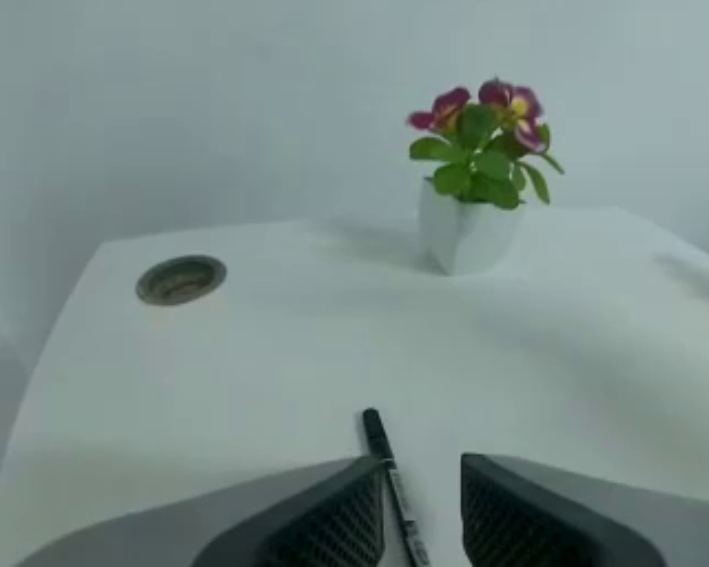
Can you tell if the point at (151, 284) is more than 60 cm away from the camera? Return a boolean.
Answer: false
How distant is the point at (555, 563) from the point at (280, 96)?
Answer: 47.0 cm
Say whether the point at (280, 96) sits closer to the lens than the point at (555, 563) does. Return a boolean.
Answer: false
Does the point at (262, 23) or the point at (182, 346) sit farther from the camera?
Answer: the point at (262, 23)
